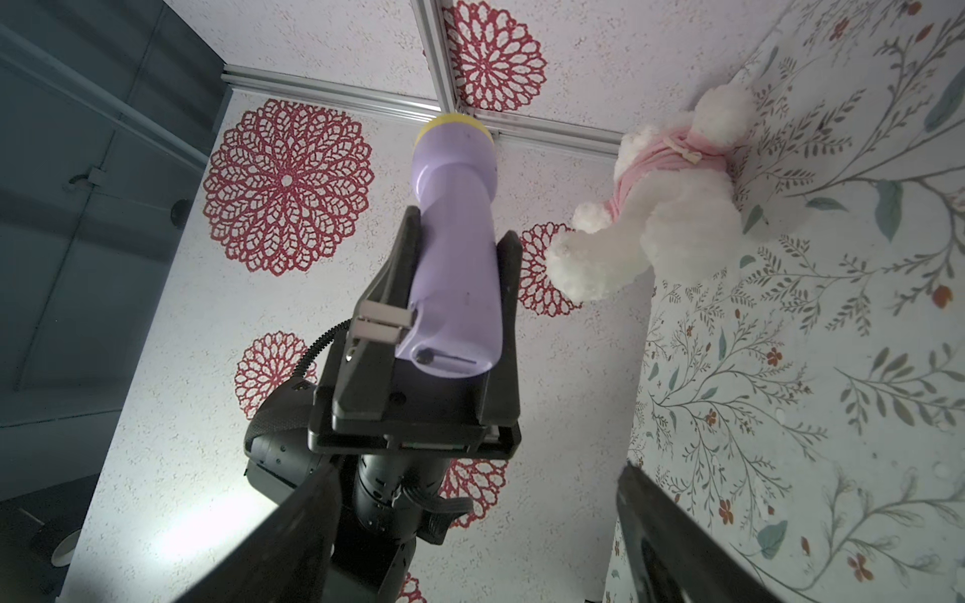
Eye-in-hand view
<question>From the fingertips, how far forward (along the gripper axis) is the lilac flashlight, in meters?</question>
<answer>0.027m</answer>
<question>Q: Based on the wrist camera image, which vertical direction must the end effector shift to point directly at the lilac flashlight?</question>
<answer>up</answer>
